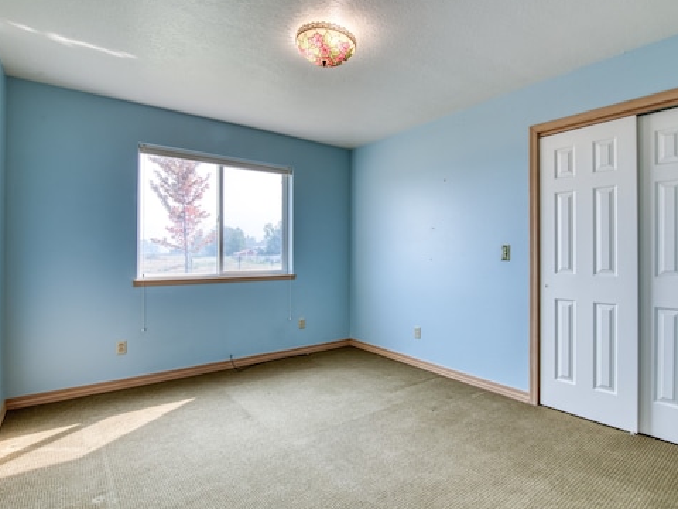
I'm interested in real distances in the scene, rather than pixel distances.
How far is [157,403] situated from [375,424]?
5.48 ft

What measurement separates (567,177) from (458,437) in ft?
6.39

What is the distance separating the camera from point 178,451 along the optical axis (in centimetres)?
227

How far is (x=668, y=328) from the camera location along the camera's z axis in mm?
2279

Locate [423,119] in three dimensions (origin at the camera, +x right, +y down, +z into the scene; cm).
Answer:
(81, -129, 370)

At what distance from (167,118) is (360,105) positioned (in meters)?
1.73

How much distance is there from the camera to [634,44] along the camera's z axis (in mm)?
2327

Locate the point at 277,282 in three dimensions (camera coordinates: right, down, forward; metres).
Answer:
(-0.65, 0.30, 4.20)

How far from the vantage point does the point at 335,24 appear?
7.09 ft

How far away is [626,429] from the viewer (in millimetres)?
2401

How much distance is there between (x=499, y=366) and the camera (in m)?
3.11

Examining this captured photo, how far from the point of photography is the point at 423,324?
3.83 metres

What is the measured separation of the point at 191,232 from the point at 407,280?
2173 mm

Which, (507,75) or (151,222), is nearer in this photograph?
(507,75)

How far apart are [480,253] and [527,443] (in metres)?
1.51

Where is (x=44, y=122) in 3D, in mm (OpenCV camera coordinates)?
(-2224, -998, 3048)

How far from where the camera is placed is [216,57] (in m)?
2.55

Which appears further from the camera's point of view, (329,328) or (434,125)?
(329,328)

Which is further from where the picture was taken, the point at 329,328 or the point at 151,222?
the point at 329,328

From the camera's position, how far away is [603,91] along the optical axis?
8.32 feet

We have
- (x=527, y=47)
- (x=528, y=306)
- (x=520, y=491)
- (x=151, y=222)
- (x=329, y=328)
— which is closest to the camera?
(x=520, y=491)

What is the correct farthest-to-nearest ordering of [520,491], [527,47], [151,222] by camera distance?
1. [151,222]
2. [527,47]
3. [520,491]

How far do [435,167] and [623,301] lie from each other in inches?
76.2
